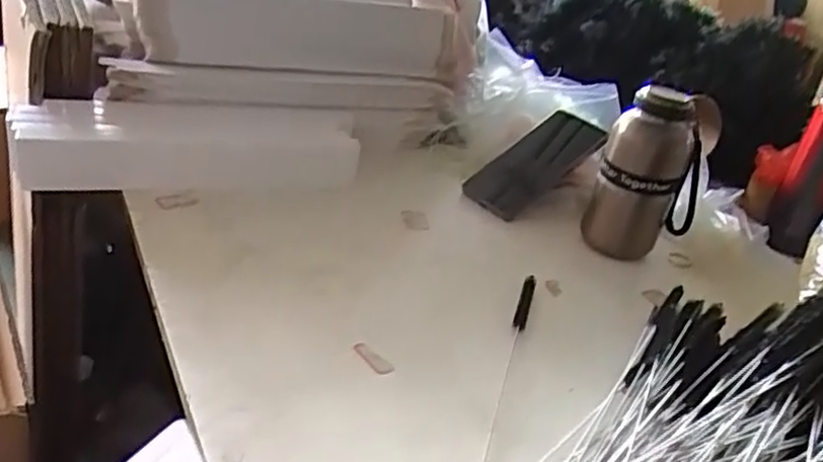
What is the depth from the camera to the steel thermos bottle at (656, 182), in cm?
65.5
